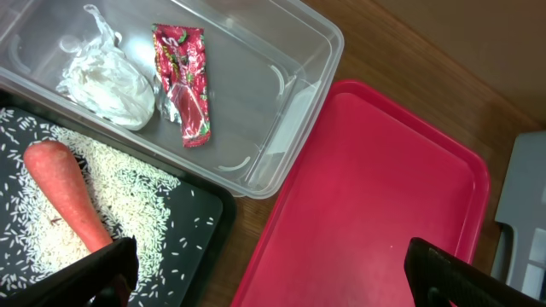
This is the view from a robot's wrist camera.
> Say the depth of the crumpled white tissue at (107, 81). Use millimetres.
260 millimetres
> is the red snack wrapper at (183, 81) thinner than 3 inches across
yes
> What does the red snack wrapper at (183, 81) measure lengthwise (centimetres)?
13.6 centimetres
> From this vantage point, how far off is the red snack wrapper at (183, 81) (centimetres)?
30.8 centimetres
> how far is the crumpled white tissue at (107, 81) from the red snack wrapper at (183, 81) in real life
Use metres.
0.076 metres
